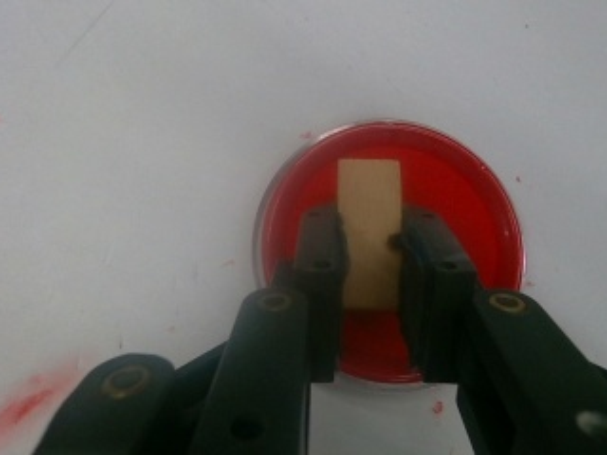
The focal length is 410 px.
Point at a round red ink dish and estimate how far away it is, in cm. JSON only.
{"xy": [450, 182], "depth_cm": 12.7}
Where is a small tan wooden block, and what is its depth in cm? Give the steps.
Position in the image: (368, 177)
Endpoints: (369, 160), (369, 308)
Size in the image = 308 - 160 = 148 px
Actual size ≈ 3.4 cm
Depth = focal length × actual size / size in the image = 410 × 3.4 / 148 = 9.4 cm
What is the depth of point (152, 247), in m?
0.13
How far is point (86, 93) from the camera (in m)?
0.14
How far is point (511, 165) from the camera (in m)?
0.14
